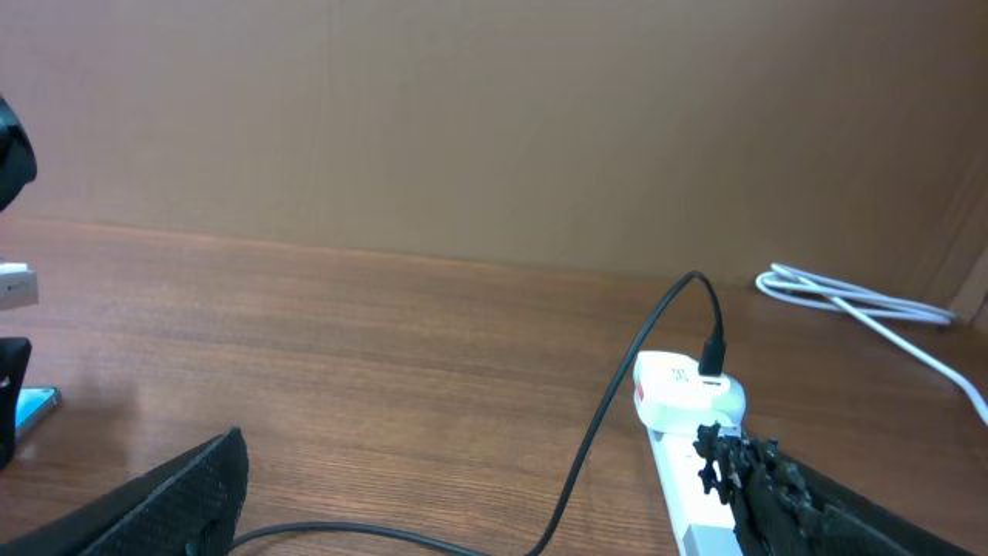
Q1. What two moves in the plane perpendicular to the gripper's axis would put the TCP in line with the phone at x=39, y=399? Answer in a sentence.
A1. The gripper should go 0.313 m to the left and 0.149 m down.

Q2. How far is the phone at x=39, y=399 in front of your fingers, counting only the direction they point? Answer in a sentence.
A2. That'd be 0.203 m.

